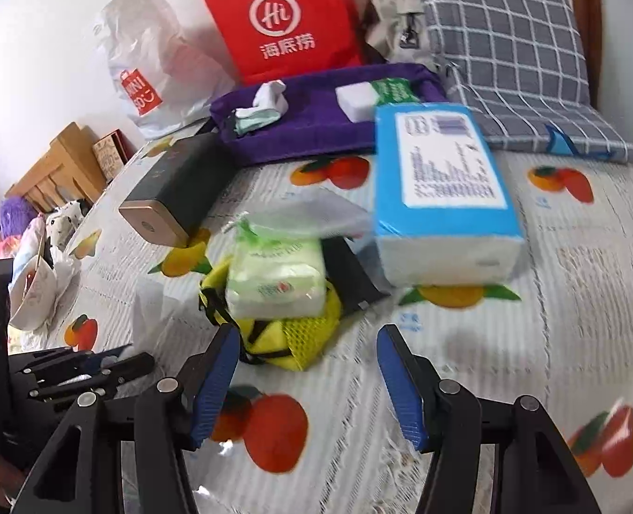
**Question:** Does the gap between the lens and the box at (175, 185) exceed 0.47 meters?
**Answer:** nope

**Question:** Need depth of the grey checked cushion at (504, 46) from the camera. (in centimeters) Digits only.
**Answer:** 25.0

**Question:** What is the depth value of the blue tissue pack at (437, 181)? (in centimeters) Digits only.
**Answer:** 16.3

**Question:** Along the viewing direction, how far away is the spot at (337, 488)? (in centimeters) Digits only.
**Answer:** 12.4

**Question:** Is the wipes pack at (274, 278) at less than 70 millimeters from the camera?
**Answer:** nope

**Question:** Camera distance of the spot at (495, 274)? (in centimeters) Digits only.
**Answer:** 16.3

